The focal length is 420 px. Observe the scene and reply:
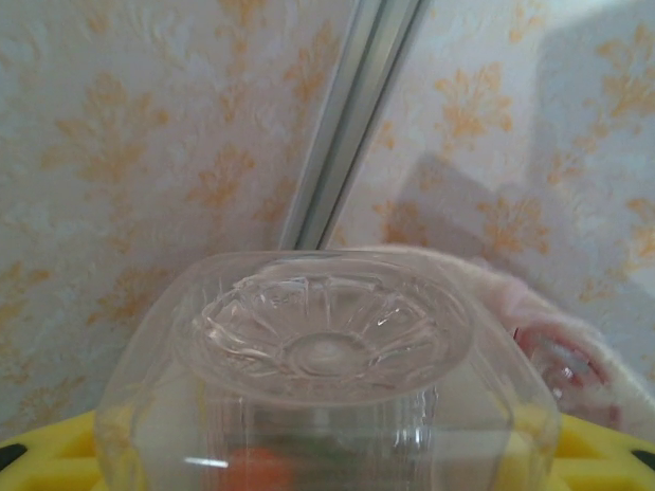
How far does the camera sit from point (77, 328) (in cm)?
23.8

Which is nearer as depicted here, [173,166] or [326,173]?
[173,166]

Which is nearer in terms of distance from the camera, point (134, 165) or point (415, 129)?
point (134, 165)

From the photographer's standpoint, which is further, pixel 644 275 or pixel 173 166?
pixel 644 275

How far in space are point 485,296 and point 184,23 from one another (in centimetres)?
21.0

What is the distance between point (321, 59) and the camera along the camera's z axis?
266 mm

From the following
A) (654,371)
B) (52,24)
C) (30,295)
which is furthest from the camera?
(654,371)

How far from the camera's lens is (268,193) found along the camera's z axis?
32.8 cm

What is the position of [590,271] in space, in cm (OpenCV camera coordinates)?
(18.4, 1.8, 29.1)

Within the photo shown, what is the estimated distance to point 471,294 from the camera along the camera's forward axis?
0.249m

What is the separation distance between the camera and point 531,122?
26.7 centimetres

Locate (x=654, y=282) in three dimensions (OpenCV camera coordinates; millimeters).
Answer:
(212, 24, 271)

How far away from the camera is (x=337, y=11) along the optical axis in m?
0.246

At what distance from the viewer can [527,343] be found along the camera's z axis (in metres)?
0.249

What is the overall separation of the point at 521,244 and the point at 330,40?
19.9cm

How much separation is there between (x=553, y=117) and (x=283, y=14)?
17.4 cm

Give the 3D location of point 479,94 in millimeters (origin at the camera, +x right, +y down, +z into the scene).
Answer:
(101, -100, 277)

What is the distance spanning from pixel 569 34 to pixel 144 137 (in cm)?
23.4

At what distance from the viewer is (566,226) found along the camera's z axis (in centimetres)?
28.7

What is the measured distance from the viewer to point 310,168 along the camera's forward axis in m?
0.350

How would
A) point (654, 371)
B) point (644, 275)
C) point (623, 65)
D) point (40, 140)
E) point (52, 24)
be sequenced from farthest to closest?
point (654, 371)
point (644, 275)
point (623, 65)
point (40, 140)
point (52, 24)

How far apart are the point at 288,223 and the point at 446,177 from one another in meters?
0.154

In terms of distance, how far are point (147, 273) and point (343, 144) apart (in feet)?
0.572
